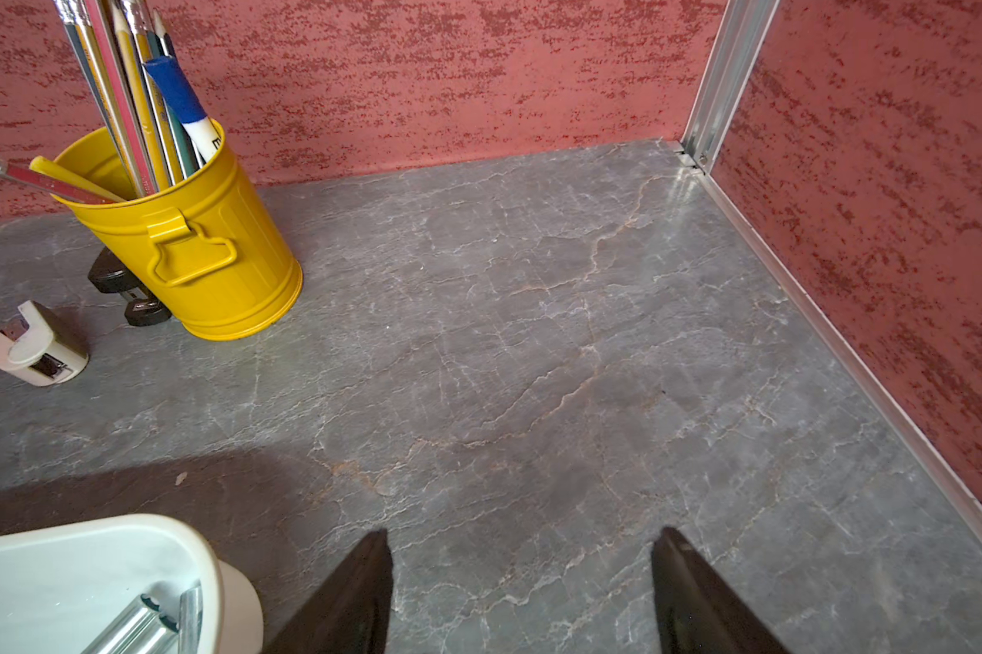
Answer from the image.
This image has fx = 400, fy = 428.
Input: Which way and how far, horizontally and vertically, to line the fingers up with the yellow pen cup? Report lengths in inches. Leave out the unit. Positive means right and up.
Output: (-7.6, 1.1)
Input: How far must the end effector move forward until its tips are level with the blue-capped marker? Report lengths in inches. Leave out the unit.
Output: 7.9
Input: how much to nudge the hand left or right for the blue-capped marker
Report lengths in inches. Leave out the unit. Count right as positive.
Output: -8.0
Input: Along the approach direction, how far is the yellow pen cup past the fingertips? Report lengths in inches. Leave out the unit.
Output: 6.6
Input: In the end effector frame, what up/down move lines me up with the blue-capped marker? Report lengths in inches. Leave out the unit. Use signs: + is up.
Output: 4.4
